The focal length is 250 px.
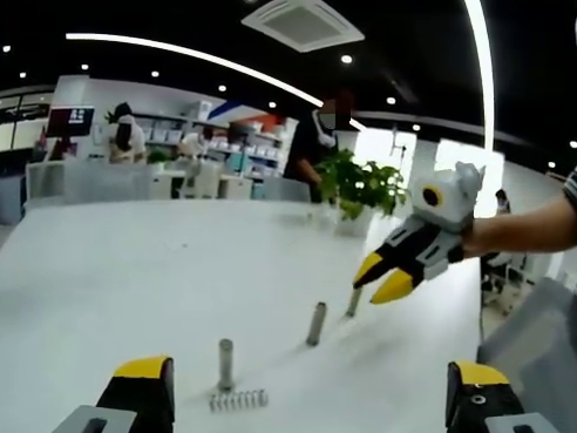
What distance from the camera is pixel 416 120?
13.344ft

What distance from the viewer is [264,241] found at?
67.5 centimetres

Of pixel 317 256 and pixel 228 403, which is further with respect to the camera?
pixel 317 256

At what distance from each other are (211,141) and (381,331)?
14.813 feet

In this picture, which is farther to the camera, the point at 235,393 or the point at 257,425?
the point at 235,393

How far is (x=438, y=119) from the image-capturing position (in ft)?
12.415

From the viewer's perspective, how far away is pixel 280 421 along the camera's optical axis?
0.511 ft

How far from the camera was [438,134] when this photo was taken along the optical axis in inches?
162.72

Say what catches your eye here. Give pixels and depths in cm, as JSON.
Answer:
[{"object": "bare pin", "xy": [228, 363], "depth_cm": 17.5}]

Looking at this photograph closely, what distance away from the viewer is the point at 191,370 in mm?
198

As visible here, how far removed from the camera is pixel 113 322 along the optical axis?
231mm

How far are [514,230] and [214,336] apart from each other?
1.403 feet

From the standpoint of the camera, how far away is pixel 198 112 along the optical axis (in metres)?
4.530

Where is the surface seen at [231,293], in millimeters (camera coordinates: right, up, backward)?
(-90, -118, -365)

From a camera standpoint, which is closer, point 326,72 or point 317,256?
point 317,256

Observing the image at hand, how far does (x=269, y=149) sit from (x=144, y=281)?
5246 millimetres

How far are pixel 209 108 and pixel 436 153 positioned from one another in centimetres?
463.3

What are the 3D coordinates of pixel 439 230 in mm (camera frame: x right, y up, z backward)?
(185, -13, -265)
